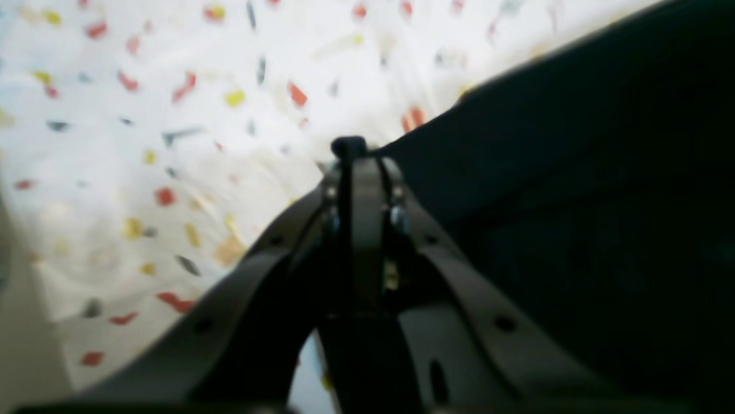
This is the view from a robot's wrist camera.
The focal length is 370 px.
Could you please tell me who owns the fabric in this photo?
Sorry, I can't tell from the photo.

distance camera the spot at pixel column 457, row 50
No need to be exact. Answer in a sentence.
It's about 186 mm away.

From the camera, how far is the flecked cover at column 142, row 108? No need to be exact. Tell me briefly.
Close to 198 mm.

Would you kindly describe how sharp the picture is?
The picture is rather blurry, with soft edges and little detail in the dark areas.

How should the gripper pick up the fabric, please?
Please pinch a loose edge or fold gently and lift slowly so that it doesn't slip or snag.

